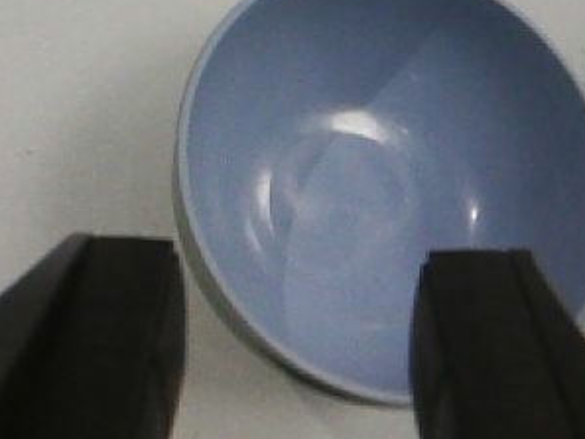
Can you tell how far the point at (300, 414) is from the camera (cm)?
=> Approximately 32.9 cm.
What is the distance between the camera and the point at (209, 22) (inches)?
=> Approximately 14.0 in.
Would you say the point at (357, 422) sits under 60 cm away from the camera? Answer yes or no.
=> Yes.
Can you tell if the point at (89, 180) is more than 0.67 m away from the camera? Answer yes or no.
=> No.
